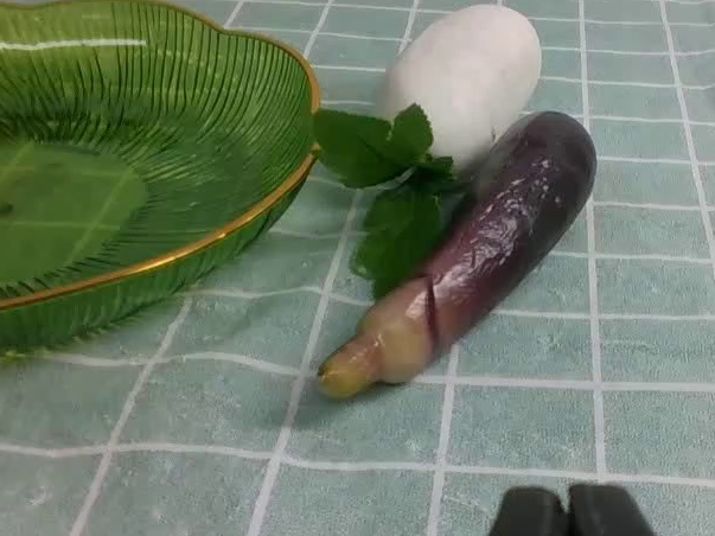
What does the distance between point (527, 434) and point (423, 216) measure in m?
0.100

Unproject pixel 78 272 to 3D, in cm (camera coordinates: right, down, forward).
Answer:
(-9.8, 0.2, 40.5)

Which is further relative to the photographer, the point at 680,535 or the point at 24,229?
the point at 24,229

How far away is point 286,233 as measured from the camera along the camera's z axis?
1.390 ft

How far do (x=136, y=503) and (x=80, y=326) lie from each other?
0.218ft

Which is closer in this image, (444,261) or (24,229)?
(444,261)

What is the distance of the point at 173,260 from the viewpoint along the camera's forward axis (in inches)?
13.58

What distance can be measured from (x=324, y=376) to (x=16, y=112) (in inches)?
9.71

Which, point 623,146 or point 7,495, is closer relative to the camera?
point 7,495

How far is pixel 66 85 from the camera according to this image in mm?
508

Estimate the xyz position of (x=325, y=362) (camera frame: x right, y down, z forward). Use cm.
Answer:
(-1.0, 2.9, 33.1)

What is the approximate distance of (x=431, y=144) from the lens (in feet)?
1.276

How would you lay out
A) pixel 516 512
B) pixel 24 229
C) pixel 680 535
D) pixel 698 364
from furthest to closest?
pixel 24 229 > pixel 698 364 > pixel 680 535 > pixel 516 512

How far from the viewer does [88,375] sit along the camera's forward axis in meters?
0.358

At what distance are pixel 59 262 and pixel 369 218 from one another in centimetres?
11.2

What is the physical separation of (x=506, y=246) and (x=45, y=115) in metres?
0.240

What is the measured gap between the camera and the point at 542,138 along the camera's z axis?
1.316 ft

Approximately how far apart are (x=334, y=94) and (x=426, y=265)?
193 mm

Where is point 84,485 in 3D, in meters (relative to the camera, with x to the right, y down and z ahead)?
(-0.076, 0.062, 0.320)

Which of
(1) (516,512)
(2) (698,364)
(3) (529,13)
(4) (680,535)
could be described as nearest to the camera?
(1) (516,512)

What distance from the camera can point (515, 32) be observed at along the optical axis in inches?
18.68

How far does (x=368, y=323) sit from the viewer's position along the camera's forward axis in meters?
0.337

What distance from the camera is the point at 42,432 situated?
339mm
